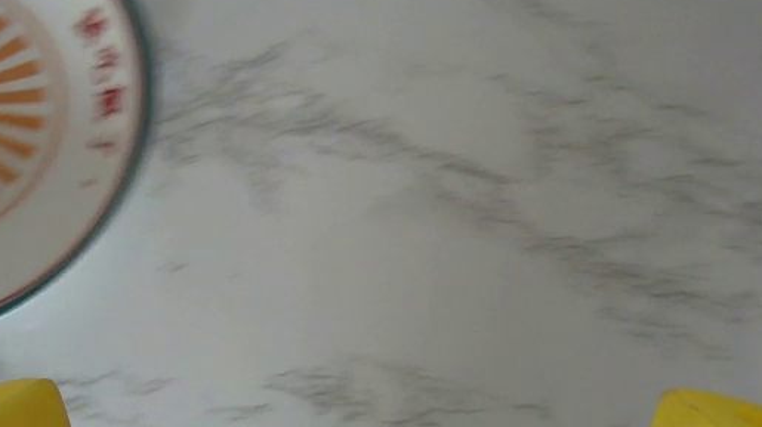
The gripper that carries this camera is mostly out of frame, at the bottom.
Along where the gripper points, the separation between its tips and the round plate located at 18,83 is 182 millimeters.
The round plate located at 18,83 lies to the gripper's left.
